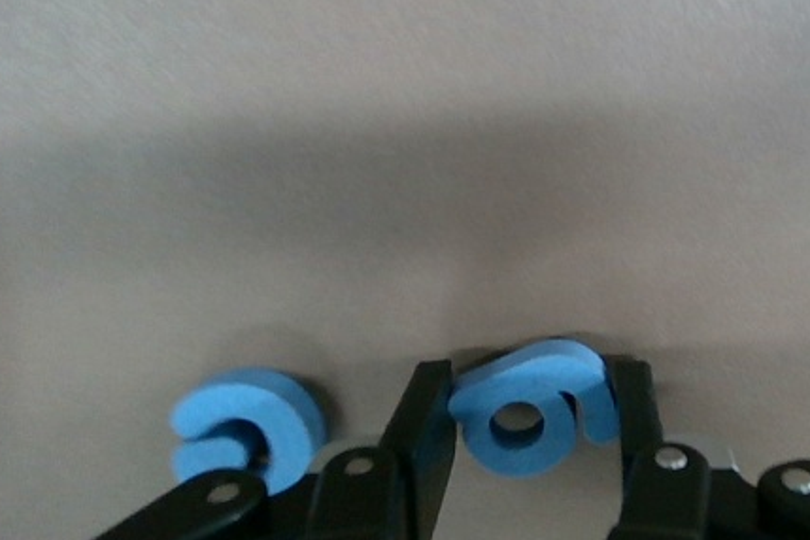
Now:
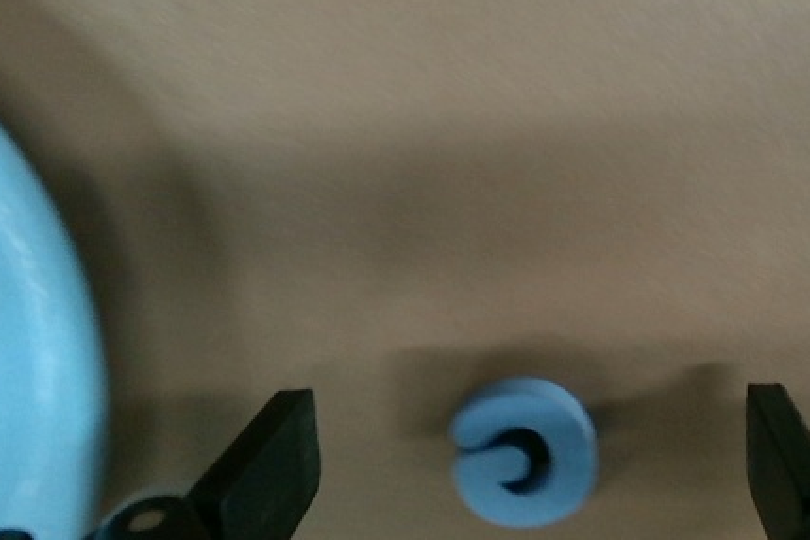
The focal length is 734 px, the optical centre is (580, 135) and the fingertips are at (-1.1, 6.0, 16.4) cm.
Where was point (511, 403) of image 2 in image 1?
[230, 395]
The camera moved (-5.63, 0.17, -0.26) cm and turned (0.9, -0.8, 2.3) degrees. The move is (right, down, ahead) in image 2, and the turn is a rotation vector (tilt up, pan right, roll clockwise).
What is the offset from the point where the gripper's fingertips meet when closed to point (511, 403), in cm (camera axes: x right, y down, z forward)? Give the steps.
In image 1: (230, 395)
Lens distortion: small
With the camera's turn undone = (230, 395) rotated by (-0.9, 0.8, -2.3) degrees = (251, 420)
Parallax in x = 251 - 511 = -260 px
Pixels from centre = 251 - 580 = -329 px
Depth = (focal length × move right - pixels from centre × move ahead) / parallax = (734 × (-5.63) - (-329) × (-0.26)) / (-260) = (-4132.42 - 85.54) / (-260) = -4217.96 / (-260) = 16.2 cm
Right of the camera = (x - centre x) × depth / focal length = (511 - 580) × 16.2 / 734 = -1.5 cm
Down from the camera = (y - centre y) × depth / focal length = (403 - 135) × 16.2 / 734 = 5.9 cm
Offset = (right, down, depth) - fingertips = (-1.5, 5.9, 16.2) - (-1.1, 6.0, 16.4) = (-0.4, -0.1, -0.2) cm
Between the fingers? yes
